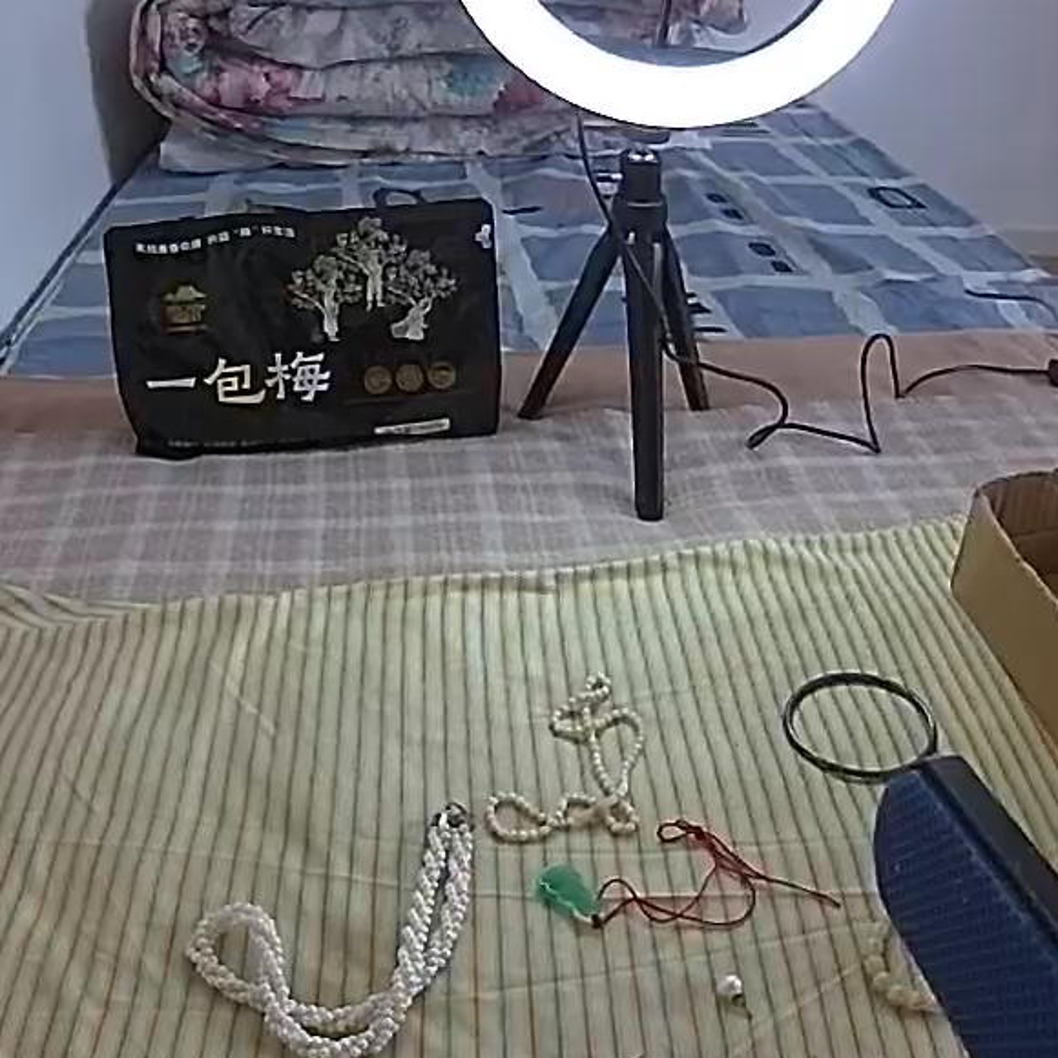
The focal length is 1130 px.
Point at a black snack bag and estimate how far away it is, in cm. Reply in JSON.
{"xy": [267, 327], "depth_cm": 66.6}
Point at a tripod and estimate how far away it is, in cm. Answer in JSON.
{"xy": [632, 243], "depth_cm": 61.9}
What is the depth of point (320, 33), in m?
1.253
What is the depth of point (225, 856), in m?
0.409
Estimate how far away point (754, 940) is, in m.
0.362
